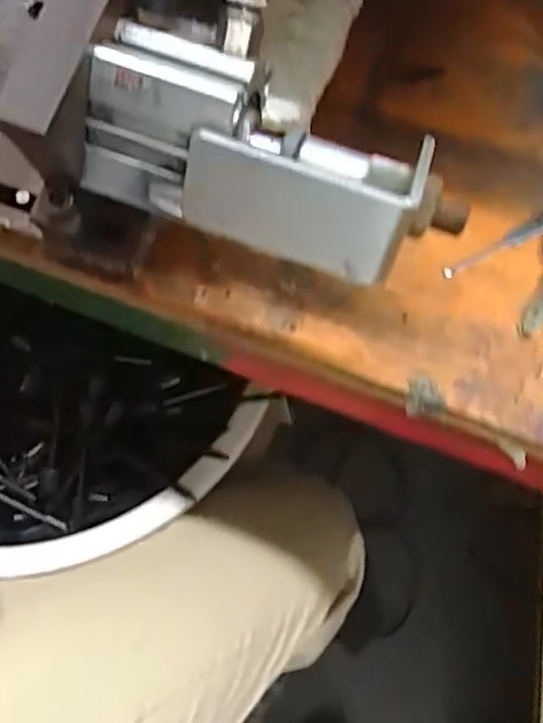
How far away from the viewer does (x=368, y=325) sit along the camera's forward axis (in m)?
0.30

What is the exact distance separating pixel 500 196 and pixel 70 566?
321 millimetres

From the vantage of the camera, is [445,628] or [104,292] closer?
[104,292]

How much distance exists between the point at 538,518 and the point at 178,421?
24.50 inches

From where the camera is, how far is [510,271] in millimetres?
313

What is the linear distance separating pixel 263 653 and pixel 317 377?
0.672 ft

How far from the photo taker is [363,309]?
30.2cm

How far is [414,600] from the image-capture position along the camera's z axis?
931mm

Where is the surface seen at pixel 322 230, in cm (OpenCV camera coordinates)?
(1.7, -4.6, 23.2)

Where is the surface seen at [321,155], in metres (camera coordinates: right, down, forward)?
(0.018, -0.075, 0.242)

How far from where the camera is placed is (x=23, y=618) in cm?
37.4

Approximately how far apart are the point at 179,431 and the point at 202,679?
155 millimetres

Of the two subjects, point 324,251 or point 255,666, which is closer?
point 324,251

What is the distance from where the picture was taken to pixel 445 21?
0.39 meters

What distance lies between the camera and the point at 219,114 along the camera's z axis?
0.732 ft

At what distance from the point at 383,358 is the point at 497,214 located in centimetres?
9.8

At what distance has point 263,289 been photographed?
0.986 ft

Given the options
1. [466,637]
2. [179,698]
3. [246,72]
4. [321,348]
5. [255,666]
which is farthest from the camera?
[466,637]

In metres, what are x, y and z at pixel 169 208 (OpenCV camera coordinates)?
(-0.037, -0.057, 0.245)

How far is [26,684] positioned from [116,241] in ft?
0.73

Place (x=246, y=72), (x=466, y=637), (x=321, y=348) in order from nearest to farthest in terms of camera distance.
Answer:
(x=246, y=72), (x=321, y=348), (x=466, y=637)

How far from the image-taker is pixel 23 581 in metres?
0.41

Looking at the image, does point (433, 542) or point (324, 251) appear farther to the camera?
point (433, 542)
